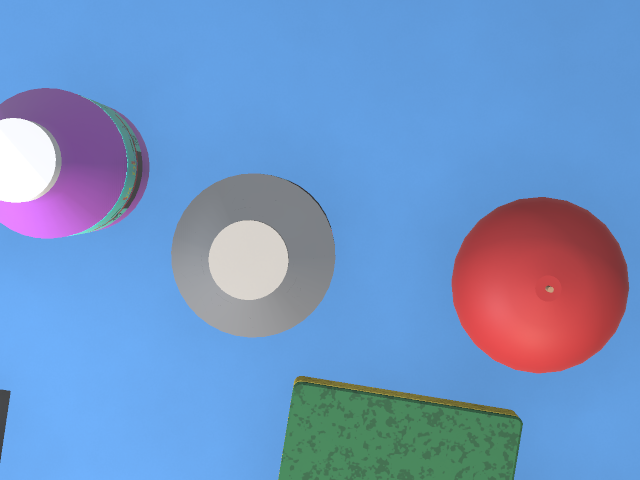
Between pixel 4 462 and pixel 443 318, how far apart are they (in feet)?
0.70

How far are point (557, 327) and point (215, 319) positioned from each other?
6.27 inches

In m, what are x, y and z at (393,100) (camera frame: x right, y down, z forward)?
(0.034, -0.064, 1.000)

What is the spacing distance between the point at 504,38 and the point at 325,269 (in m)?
0.19

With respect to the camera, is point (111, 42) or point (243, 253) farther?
point (111, 42)

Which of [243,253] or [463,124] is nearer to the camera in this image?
[243,253]

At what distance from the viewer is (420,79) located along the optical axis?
100.0 centimetres

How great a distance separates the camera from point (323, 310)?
100.3cm

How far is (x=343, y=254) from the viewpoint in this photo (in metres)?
1.00

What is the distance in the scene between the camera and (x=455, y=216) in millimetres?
1002

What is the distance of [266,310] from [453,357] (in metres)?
0.17

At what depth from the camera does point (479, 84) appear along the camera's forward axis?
1.00m

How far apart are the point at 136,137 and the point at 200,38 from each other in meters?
0.07

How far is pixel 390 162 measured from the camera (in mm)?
1001

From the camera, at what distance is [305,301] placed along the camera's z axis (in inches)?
33.93

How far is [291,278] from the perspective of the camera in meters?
0.84

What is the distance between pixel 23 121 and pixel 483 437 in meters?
0.30

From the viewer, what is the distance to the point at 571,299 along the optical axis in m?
0.93

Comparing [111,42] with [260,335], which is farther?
[111,42]

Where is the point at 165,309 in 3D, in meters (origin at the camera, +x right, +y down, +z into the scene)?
(-0.071, 0.032, 1.003)

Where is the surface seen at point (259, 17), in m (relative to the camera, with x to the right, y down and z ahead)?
(-0.028, -0.103, 1.000)

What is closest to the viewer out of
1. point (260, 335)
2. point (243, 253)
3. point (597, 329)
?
point (243, 253)

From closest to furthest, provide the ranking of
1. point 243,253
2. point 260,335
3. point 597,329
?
point 243,253, point 260,335, point 597,329
